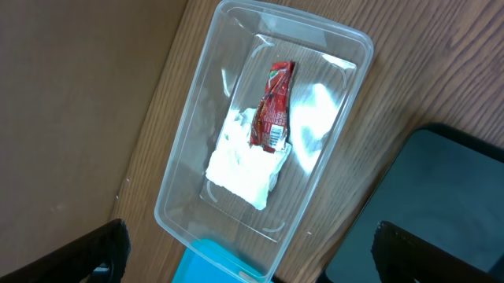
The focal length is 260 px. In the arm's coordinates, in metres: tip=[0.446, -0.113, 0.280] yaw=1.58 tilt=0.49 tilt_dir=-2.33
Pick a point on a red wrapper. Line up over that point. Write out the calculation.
Red wrapper: at (268, 133)
Spot straight below the gripper: (324, 147)
Gap right in the picture ≈ -0.073 m
Gap up in the picture ≈ 0.021 m
Picture right, in the arm's axes = (cos(yaw), sin(yaw)) = (cos(1.58), sin(1.58)) = (-0.009, 1.000)
Picture up, in the arm's axes = (-sin(yaw), cos(yaw)) = (-1.000, -0.009)
Move = gap right × picture right + gap up × picture up = -0.073 × (-0.009, 1.000) + 0.021 × (-1.000, -0.009) = (-0.020, -0.073) m
Target = tip + move = (0.446, -0.113) + (-0.020, -0.073) = (0.426, -0.186) m
Distance to move = √((-0.020)² + (-0.073)²) = 0.076 m
Lined up to begin with (within 0.02 m)? 0.076 ≥ 0.02, so no
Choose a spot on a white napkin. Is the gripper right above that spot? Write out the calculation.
White napkin: at (244, 167)
Spot straight below the gripper: (324, 147)
Gap right in the picture ≈ -0.114 m
Gap up in the picture ≈ -0.034 m
Picture right, in the arm's axes = (cos(yaw), sin(yaw)) = (cos(1.58), sin(1.58)) = (-0.009, 1.000)
Picture up, in the arm's axes = (-sin(yaw), cos(yaw)) = (-1.000, -0.009)
Move = gap right × picture right + gap up × picture up = -0.114 × (-0.009, 1.000) + (-0.034) × (-1.000, -0.009) = (0.035, -0.114) m
Target = tip + move = (0.446, -0.113) + (0.035, -0.114) = (0.481, -0.227) m
Distance to move = √(0.035² + (-0.114)²) = 0.119 m
Lined up (within 0.02 m)? 0.119 ≥ 0.02, so no
